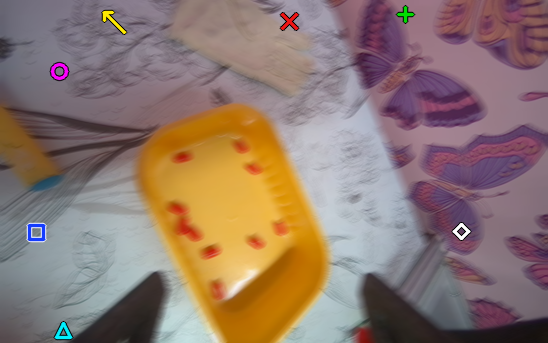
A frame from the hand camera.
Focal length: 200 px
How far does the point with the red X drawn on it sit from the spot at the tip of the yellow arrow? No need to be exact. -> 0.31 meters
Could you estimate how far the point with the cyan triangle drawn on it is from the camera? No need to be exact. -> 0.18 meters
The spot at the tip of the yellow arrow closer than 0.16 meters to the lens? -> no
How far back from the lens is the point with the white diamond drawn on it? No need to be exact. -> 0.50 meters
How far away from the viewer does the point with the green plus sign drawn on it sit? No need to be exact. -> 0.43 meters
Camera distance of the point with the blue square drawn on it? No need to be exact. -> 0.18 meters
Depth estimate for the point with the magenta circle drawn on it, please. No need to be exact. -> 0.21 meters
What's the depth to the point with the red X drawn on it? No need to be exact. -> 0.40 meters
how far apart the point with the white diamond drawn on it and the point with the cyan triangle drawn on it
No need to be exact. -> 0.72 meters
